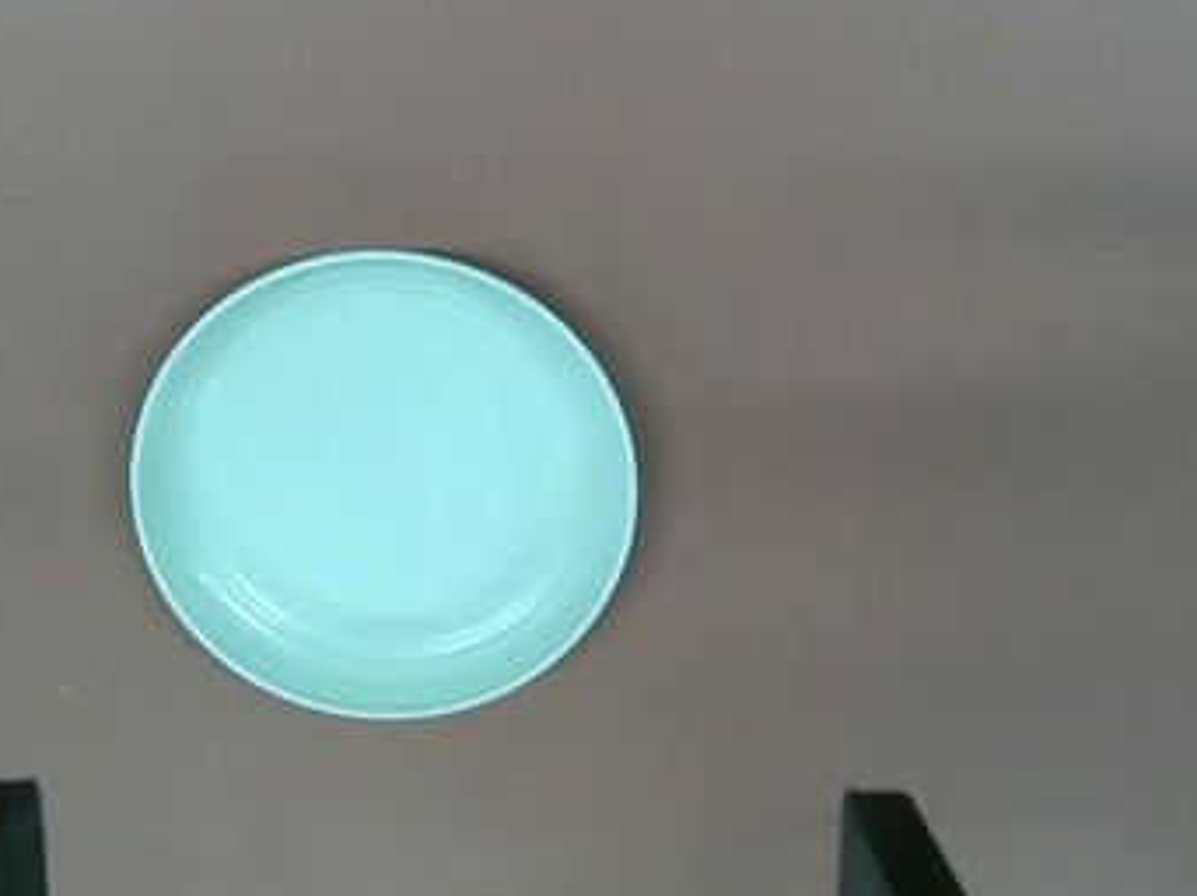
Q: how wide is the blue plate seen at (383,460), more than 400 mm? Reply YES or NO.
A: NO
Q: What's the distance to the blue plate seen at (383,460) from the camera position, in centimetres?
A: 55.1
